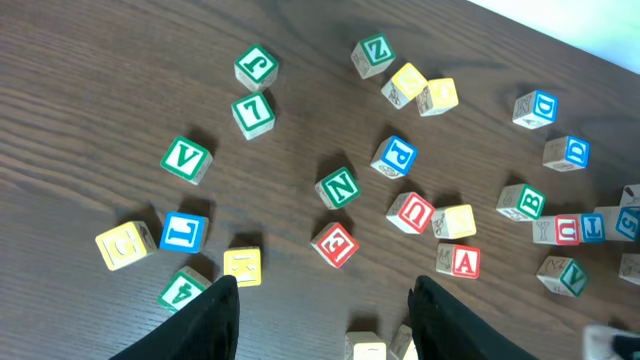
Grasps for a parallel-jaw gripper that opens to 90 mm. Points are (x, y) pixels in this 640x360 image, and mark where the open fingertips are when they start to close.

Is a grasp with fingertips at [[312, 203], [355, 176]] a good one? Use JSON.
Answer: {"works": true}

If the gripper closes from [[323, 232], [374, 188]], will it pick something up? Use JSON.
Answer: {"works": false, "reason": "blocked"}

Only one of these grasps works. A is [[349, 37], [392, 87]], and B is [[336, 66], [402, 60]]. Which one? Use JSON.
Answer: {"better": "B", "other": "blocked"}

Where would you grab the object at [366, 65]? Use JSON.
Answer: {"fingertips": [[347, 81], [392, 44]]}

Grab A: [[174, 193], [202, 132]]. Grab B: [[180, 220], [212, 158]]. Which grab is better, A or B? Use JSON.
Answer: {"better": "A", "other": "blocked"}

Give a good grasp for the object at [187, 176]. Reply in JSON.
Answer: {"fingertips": [[163, 149], [217, 176]]}

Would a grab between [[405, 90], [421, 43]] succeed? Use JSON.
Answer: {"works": false, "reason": "finger_hits_object"}

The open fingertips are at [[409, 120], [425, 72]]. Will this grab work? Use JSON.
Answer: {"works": true}

